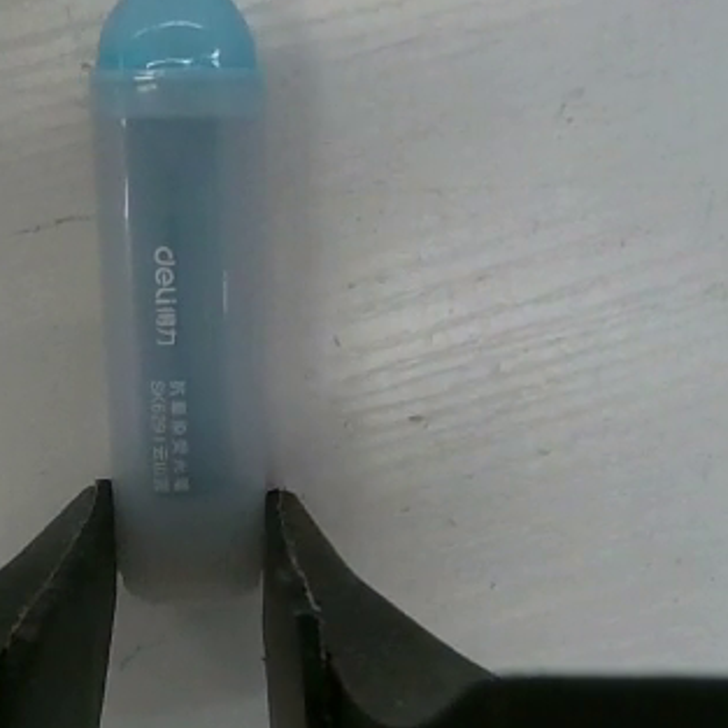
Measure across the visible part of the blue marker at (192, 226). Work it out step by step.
Actual size ≈ 2.3 cm
Opposite edges: (100, 228), (260, 226)
Size in the image = √((260 − 100)² + (228 − 226)²) = 160 px
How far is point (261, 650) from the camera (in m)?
0.16
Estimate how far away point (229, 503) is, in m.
0.14
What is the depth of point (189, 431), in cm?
13.5
